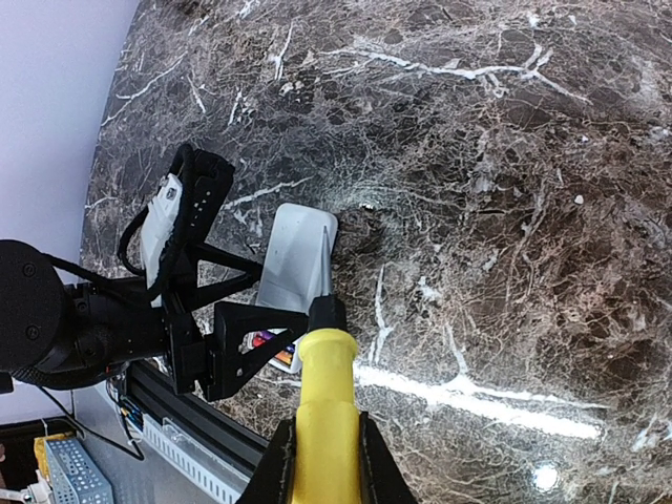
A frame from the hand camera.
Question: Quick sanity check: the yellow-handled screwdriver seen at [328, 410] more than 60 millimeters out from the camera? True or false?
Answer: True.

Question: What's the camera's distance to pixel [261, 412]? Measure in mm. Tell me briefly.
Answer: The z-distance from the camera to pixel [261, 412] is 310 millimeters.

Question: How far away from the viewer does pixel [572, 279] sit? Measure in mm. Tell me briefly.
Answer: Pixel [572, 279] sits 184 millimeters from the camera.

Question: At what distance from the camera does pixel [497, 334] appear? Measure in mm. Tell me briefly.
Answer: Pixel [497, 334] has a depth from the camera of 208 millimeters.

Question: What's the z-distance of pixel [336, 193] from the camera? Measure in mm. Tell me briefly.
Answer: The z-distance from the camera to pixel [336, 193] is 279 millimeters.

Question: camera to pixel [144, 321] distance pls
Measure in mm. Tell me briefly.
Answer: Relative to the camera, pixel [144, 321] sits at a depth of 198 millimeters.

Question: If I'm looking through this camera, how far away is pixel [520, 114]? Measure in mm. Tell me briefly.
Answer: Seen from the camera, pixel [520, 114] lies at a depth of 204 millimeters.

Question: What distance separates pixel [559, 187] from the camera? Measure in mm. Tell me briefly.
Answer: The range from the camera to pixel [559, 187] is 190 millimeters.

